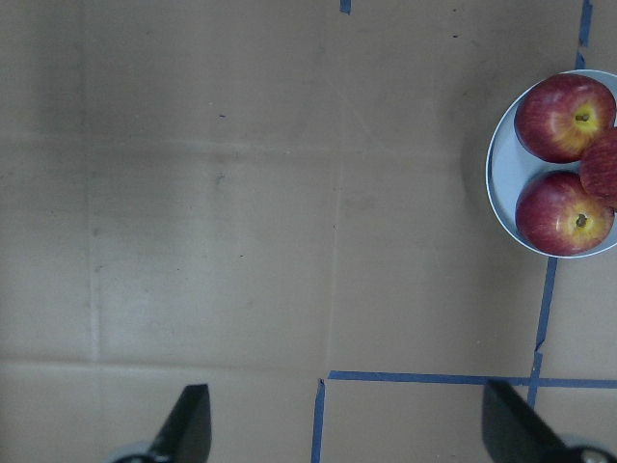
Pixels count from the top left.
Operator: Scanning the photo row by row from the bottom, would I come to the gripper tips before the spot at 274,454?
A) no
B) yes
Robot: A)
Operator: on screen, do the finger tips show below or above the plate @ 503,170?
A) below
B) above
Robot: A)
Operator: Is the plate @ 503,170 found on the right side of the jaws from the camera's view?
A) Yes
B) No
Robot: A)
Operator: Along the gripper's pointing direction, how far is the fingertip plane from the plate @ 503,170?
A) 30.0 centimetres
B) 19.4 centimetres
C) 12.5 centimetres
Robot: A)
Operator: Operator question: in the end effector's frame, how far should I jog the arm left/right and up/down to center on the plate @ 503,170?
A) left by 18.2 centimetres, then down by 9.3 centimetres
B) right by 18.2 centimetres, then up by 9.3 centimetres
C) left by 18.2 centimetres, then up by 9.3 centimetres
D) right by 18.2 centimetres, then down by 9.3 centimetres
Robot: B)
